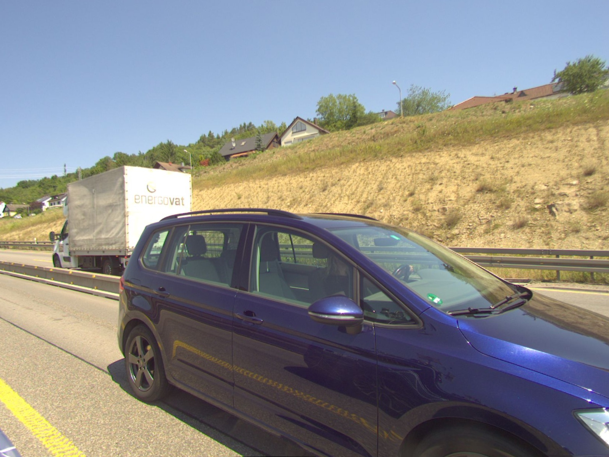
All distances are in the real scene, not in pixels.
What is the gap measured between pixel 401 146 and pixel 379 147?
5.06 feet

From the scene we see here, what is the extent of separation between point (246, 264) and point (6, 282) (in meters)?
12.1

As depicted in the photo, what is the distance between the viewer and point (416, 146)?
25.6m

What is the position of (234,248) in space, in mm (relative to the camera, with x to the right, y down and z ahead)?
(-517, 144, 2757)

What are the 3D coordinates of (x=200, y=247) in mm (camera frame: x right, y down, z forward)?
(-1281, 231, 4588)

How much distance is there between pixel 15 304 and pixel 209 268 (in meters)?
6.10

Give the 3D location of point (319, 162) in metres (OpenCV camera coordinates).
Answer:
(1.17, -5.09, 30.28)

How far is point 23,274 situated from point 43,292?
3953 mm

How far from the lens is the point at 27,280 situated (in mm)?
11990

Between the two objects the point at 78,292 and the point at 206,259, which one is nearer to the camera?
the point at 206,259

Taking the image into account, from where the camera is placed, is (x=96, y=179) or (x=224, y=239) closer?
(x=224, y=239)

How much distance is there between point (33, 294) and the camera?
9.21 metres

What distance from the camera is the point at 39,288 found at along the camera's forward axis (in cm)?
1014

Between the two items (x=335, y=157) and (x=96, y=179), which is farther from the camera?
(x=335, y=157)

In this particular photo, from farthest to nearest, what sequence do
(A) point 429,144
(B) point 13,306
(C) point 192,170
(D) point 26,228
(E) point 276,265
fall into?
(D) point 26,228, (A) point 429,144, (C) point 192,170, (B) point 13,306, (E) point 276,265

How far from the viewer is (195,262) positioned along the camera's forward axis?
4.46 metres

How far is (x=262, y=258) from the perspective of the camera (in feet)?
13.0

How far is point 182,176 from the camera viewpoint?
11.0 meters

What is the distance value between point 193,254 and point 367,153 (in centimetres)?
2472

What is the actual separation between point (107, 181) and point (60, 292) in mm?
3391

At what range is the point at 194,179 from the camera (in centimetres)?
1139

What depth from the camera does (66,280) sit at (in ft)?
33.1

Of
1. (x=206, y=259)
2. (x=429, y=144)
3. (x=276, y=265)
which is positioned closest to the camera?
(x=276, y=265)
